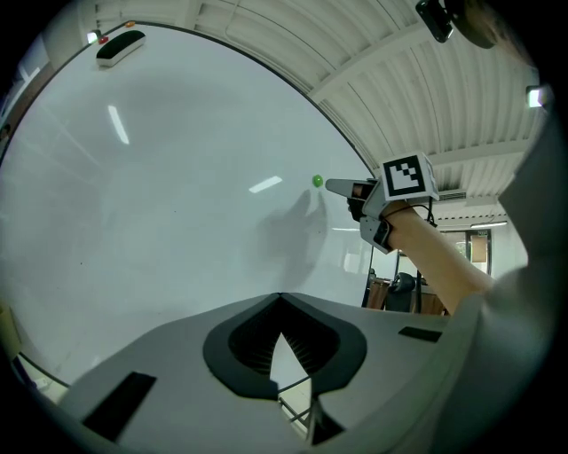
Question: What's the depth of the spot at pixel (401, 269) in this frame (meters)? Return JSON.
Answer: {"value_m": 3.85}

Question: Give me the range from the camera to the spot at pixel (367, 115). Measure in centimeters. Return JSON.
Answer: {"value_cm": 119}

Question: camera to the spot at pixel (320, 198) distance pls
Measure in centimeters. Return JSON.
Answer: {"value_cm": 33}

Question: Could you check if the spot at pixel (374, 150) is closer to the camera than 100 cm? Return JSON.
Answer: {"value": false}

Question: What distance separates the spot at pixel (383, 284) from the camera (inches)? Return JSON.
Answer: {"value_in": 61}

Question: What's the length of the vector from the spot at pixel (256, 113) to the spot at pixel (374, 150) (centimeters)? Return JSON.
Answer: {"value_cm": 227}

